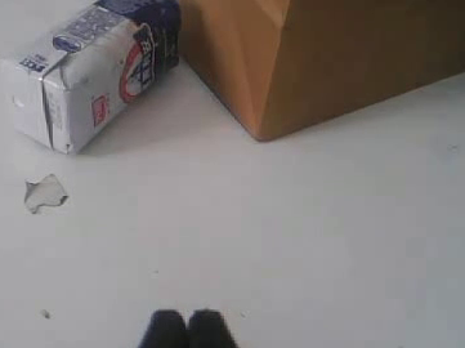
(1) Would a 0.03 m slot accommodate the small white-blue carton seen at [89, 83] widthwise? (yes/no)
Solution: no
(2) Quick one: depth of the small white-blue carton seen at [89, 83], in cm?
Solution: 30.6 cm
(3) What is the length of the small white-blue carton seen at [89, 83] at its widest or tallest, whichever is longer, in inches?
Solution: 4.3 in
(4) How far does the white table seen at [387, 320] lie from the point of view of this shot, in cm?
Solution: 27.2 cm
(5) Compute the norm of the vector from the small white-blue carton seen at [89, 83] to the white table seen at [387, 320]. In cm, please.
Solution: 17.3 cm
